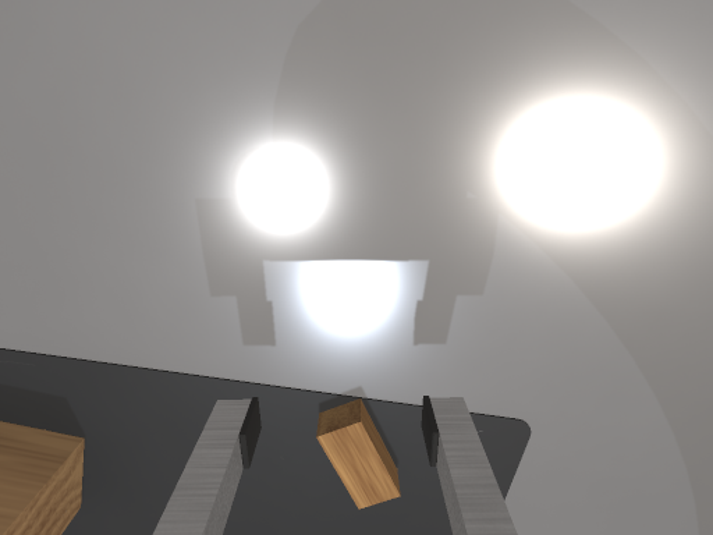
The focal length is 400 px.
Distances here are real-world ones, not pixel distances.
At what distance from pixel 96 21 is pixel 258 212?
9.0 cm

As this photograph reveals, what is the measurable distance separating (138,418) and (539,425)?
0.213 meters

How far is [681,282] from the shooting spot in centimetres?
18.5

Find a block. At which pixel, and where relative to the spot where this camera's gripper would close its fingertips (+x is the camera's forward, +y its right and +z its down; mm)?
[358,453], offset (34, 7, 33)

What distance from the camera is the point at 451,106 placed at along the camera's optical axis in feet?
0.520

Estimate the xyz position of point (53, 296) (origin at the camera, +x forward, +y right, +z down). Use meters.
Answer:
(0.186, -0.141, 0.013)

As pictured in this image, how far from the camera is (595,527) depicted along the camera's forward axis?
0.240m

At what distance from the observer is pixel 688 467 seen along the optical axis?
0.224 metres

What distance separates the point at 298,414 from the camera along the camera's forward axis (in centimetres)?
20.9

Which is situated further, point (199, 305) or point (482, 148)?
point (199, 305)

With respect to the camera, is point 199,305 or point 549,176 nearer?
point 549,176

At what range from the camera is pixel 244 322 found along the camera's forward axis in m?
0.192

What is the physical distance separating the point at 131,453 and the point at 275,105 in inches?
7.79

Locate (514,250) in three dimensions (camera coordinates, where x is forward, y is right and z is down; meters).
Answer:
(0.179, 0.071, -0.008)

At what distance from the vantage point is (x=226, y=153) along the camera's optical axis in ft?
0.540

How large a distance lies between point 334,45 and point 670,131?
139 mm

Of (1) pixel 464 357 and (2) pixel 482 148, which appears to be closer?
(2) pixel 482 148

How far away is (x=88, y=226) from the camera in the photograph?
175 mm
